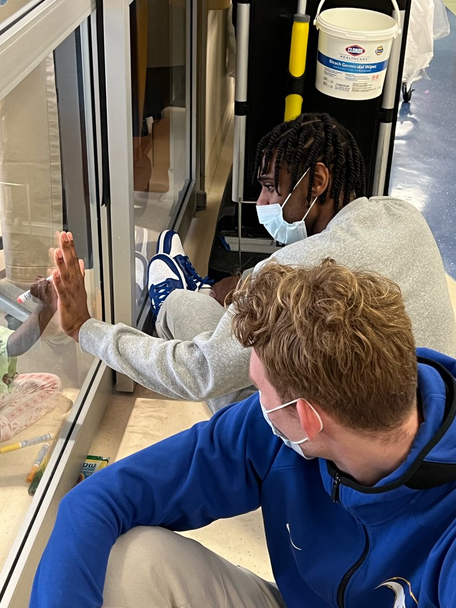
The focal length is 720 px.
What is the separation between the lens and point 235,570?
1.21 meters

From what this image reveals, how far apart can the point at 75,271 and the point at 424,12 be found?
3035 millimetres

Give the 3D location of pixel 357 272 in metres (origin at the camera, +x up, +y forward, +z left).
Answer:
(0.05, 1.01, -0.18)

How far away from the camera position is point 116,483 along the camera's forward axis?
1084 millimetres

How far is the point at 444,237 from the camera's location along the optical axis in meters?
3.13

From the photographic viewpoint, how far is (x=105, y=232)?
6.24 feet

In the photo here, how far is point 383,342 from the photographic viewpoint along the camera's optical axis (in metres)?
0.87

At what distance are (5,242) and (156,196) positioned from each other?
120 centimetres

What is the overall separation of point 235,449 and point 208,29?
2.44 meters

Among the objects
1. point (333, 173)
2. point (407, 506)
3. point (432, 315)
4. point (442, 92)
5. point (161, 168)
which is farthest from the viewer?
point (442, 92)

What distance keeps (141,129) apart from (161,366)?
109 cm

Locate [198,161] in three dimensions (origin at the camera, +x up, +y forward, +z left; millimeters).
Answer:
(636, 3184, 131)

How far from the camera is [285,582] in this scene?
1168 mm

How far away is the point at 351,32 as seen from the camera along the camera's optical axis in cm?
220

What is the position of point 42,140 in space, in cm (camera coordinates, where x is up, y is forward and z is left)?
(35, 154, 40)

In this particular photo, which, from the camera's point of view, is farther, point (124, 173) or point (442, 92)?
point (442, 92)

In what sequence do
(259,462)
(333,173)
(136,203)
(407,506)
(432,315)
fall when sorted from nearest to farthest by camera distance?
(407,506) → (259,462) → (432,315) → (333,173) → (136,203)

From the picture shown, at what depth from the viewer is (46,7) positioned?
1.30 m

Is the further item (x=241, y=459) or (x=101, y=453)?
(x=101, y=453)

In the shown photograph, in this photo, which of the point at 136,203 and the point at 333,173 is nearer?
the point at 333,173

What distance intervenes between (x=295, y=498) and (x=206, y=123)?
2.46 metres

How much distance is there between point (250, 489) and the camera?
115 centimetres

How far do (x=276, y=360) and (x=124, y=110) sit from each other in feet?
3.40
